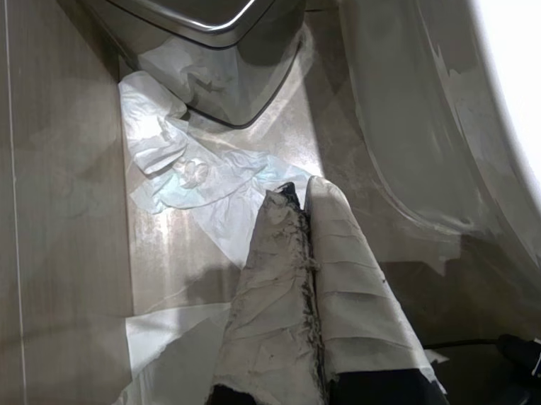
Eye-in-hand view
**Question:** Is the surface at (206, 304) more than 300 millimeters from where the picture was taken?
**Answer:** Yes

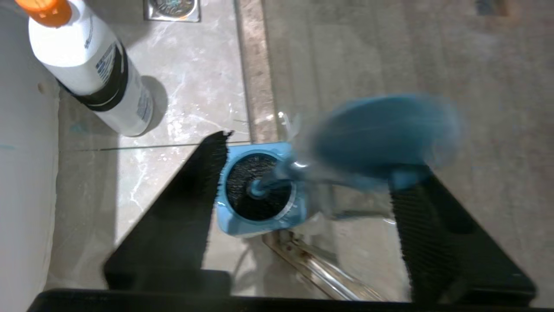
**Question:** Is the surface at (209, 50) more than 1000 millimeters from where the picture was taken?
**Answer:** No

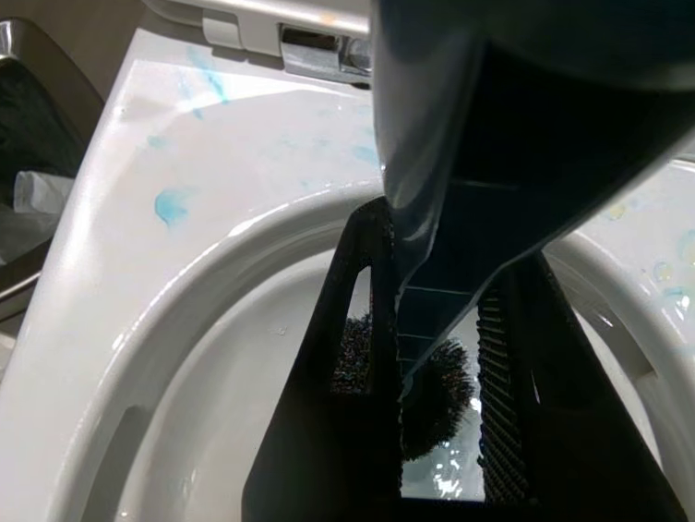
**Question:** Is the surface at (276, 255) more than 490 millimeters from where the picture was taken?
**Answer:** No

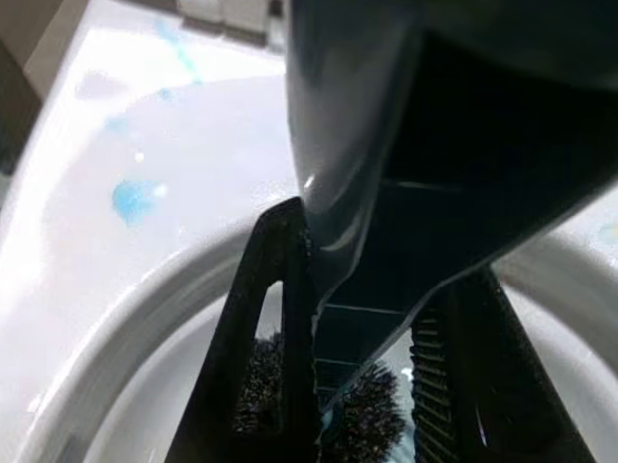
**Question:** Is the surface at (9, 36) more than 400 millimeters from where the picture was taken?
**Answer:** Yes

